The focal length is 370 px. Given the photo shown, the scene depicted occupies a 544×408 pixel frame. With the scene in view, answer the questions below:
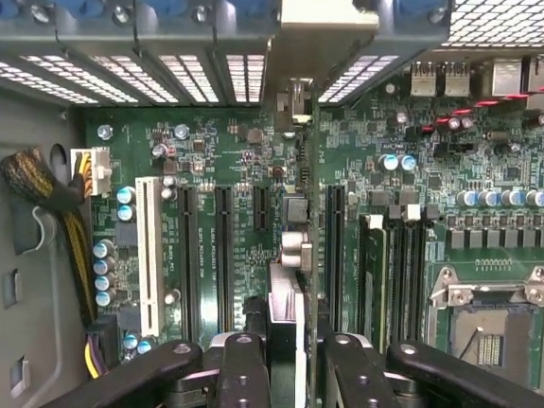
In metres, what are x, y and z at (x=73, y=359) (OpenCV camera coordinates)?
(-0.107, 0.083, 0.196)

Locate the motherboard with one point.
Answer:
[219, 160]

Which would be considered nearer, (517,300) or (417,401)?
(417,401)

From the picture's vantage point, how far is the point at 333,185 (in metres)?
0.205

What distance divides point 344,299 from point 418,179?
0.264 ft

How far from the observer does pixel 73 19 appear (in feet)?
0.303

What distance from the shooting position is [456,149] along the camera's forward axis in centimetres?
20.1

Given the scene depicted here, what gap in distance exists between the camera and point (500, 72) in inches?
7.16

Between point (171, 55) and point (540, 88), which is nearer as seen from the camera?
point (171, 55)

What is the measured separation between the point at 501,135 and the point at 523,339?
0.122 meters

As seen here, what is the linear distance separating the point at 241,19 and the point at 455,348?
21.8 centimetres

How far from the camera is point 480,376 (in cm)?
9.0

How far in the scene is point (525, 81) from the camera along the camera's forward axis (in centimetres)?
18.3

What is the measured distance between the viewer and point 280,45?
0.338ft

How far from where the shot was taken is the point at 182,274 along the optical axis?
0.207 meters

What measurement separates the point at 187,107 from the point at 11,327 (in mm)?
131

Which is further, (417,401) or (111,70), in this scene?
(111,70)

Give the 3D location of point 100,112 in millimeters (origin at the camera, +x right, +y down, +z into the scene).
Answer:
(-93, -50, 200)

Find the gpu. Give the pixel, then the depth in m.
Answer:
[289, 246], 0.133 m
